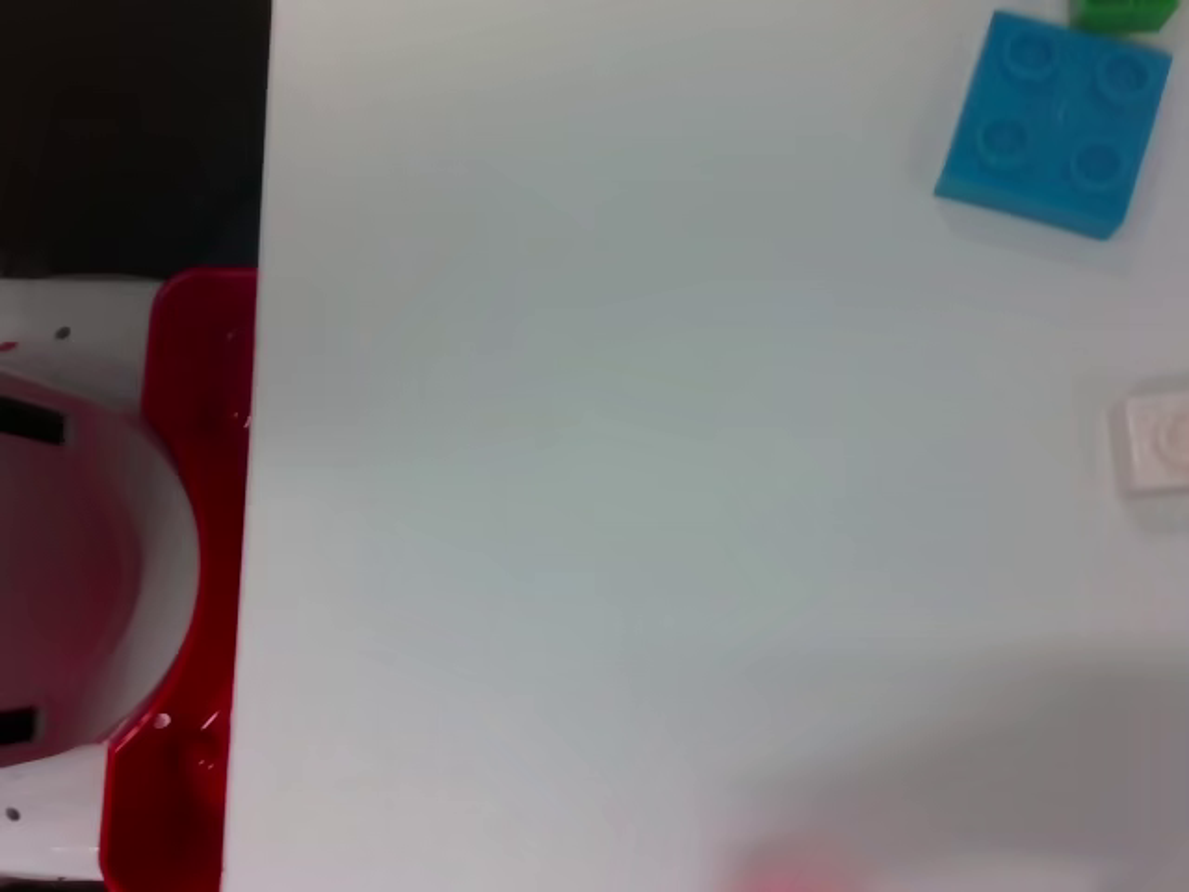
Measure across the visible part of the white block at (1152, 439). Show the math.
Real size ≈ 1.6 cm
Edge pixels: (1152, 394), (1152, 491)
Size in the image = 491 − 394 = 97 px
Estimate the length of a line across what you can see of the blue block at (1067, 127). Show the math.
Real size ≈ 3.0 cm
Edge pixels: (967, 100), (1145, 149)
Size in the image = √((1145 − 967)² + (149 − 100)²) = 185 px
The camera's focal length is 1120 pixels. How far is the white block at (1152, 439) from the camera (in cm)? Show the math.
Distance = focal length × real size / size in the image = 1120 × 1.6 / 97 = 18.5 cm
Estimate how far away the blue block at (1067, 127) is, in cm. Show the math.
Distance = focal length × real size / size in the image = 1120 × 3.0 / 185 = 18.2 cm
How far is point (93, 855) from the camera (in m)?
0.704
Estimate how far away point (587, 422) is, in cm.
20.5
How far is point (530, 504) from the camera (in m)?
0.204
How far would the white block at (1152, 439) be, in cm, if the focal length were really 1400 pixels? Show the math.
Distance = focal length × real size / size in the image = 1400 × 1.6 / 97 = 23.1 cm
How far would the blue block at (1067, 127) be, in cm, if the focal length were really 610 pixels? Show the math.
Distance = focal length × real size / size in the image = 610 × 3.0 / 185 = 9.9 cm
